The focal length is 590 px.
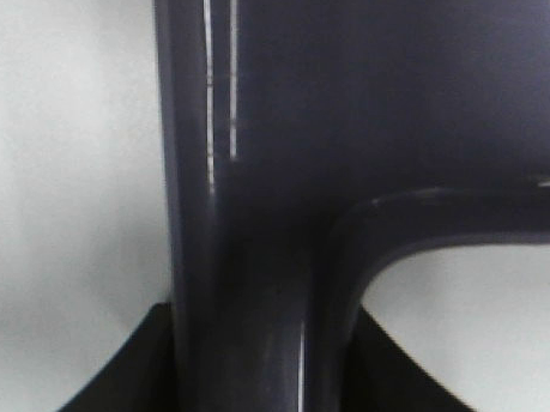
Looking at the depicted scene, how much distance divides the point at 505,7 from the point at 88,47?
7.6 cm

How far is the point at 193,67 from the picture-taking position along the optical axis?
108 mm

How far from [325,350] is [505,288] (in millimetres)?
42

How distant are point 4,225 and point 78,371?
0.121 ft

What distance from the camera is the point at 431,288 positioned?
12.9 cm

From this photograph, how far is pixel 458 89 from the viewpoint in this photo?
11.3 centimetres

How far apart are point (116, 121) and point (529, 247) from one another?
3.45 inches

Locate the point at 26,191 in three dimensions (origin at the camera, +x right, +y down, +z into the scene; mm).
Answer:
(-49, -3, 116)

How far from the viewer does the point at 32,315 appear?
126mm

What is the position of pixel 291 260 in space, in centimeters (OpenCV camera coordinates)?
(0.3, 1.1, 12.0)

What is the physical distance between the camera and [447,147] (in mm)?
117

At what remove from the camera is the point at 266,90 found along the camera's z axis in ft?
0.36

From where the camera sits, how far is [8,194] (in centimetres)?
11.6

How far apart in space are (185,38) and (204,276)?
4.6 cm

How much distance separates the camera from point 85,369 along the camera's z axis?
5.16 inches

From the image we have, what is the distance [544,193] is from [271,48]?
0.06m

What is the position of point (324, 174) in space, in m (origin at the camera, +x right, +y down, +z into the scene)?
(0.010, -0.006, 0.116)

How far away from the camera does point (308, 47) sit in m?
0.11
